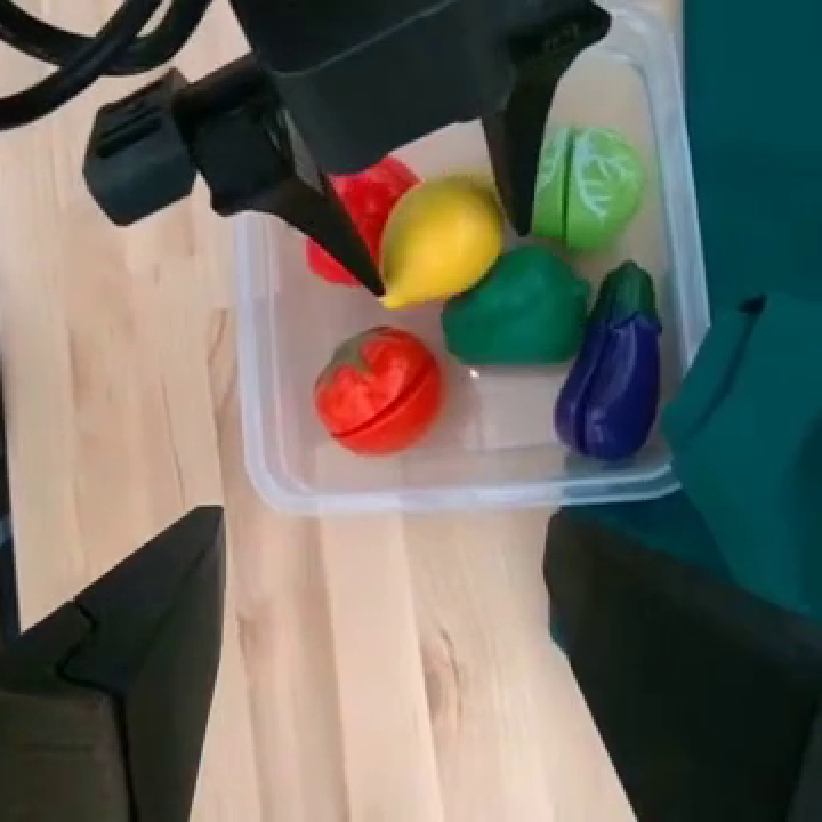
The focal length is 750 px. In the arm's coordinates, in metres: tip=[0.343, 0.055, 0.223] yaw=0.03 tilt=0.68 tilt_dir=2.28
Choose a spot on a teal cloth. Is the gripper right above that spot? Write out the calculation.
Teal cloth: pixel (814, 375)
Spot straight below the gripper: (580, 538)
Error right in the image: about 0.072 m
Error up in the image: about 0.043 m
Image right, in the arm's axes = (cos(yaw), sin(yaw)) = (cos(0.03), sin(0.03)) = (1.000, 0.030)
Image up, in the arm's axes = (-sin(yaw), cos(yaw)) = (-0.030, 1.000)
Move = error right * image right + error up * image up = 0.072 * (1.000, 0.030) + 0.043 * (-0.030, 1.000) = (0.071, 0.045) m
Goal = tip + move = (0.343, 0.055) + (0.071, 0.045) = (0.414, 0.100) m
Length of the move = sqrt(0.071^2 + 0.045^2) = 0.084 m
Lined up (within 0.02 m)? 0.084 >= 0.02, so no
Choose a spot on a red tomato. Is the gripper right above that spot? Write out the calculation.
Red tomato: pixel (377, 387)
Spot straight below the gripper: (580, 538)
Error right in the image: about -0.067 m
Error up in the image: about 0.059 m
Image right, in the arm's axes = (cos(yaw), sin(yaw)) = (cos(0.03), sin(0.03)) = (1.000, 0.030)
Image up, in the arm's axes = (-sin(yaw), cos(yaw)) = (-0.030, 1.000)
Move = error right * image right + error up * image up = -0.067 * (1.000, 0.030) + 0.059 * (-0.030, 1.000) = (-0.069, 0.057) m
Goal = tip + move = (0.343, 0.055) + (-0.069, 0.057) = (0.274, 0.112) m
Length of the move = sqrt((-0.069)^2 + 0.057^2) = 0.089 m
Lined up (within 0.02 m)? 0.089 >= 0.02, so no
